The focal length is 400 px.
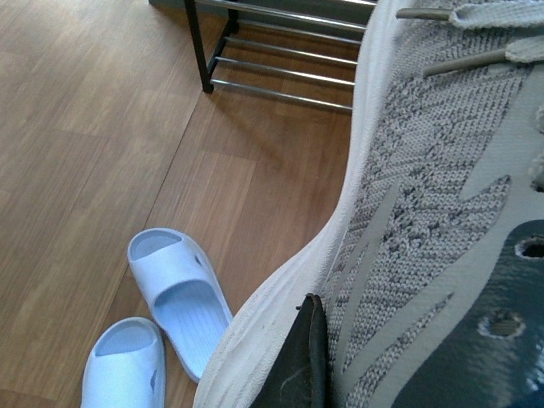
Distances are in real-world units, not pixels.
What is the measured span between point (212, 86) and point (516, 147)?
0.709m

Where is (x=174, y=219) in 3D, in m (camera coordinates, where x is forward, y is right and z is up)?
(0.608, -0.146, -0.024)

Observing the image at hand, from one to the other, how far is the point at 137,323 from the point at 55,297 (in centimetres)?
12.4

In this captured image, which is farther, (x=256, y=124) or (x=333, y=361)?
(x=256, y=124)

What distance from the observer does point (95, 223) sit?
61.0 centimetres

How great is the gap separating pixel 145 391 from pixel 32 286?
230mm

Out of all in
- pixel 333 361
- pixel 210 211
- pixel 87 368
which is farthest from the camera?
pixel 210 211

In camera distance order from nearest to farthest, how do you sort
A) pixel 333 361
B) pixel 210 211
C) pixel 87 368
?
pixel 333 361, pixel 87 368, pixel 210 211

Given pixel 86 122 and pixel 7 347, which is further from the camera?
pixel 86 122

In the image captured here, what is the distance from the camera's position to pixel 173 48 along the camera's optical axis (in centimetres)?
80.2

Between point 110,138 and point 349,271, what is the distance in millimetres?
680

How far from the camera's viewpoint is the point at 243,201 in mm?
629

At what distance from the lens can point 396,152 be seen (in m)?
0.096

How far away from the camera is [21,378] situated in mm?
503

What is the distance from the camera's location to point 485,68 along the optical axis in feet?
0.287

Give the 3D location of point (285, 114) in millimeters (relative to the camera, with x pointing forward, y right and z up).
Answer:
(715, 24, 158)

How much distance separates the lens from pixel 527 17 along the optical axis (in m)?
0.084

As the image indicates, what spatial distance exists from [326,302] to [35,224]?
634 millimetres

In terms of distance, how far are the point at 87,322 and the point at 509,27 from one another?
573 millimetres

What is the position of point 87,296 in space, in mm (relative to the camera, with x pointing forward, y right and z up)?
(550, -253, -127)

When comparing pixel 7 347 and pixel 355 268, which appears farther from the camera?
pixel 7 347

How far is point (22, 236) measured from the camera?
1.967 ft

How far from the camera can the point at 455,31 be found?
10.0 cm
